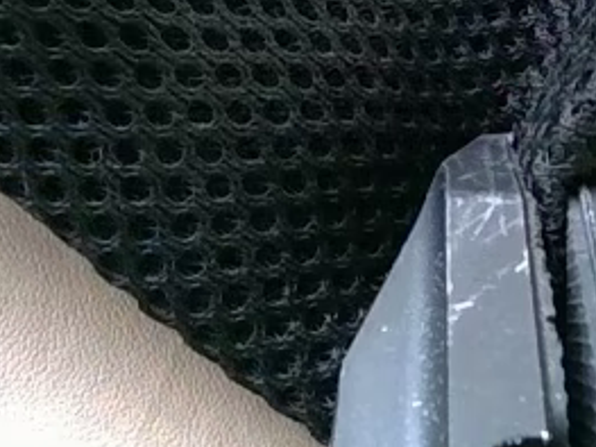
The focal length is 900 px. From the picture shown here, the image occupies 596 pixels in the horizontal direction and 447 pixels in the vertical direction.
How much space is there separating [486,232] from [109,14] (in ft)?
0.141

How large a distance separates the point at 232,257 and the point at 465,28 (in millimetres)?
39

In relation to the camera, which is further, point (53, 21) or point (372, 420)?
point (53, 21)

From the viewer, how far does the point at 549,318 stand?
0.064 metres

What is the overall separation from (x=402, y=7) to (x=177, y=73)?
2.8 centimetres

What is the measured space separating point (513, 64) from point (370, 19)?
0.058ft

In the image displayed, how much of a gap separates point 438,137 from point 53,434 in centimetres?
5.4

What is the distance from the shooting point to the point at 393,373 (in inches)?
2.47

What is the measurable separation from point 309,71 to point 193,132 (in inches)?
0.55

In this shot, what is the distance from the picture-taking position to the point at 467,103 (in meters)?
0.100

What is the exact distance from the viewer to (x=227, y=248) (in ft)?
0.304

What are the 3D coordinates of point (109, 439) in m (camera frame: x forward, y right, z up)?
(0.108, -0.021, -0.024)

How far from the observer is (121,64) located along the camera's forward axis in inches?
3.51

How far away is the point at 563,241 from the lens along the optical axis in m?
0.072

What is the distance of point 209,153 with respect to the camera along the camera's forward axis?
92 millimetres

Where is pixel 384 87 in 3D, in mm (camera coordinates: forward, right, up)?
(98, 10, 15)

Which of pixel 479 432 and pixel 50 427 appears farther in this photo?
pixel 50 427

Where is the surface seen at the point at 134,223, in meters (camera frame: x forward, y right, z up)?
(0.091, -0.015, 0.000)

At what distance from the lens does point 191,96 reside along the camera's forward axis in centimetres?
9.0

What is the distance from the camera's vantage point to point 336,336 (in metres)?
0.094

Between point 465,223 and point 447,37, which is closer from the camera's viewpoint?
point 465,223
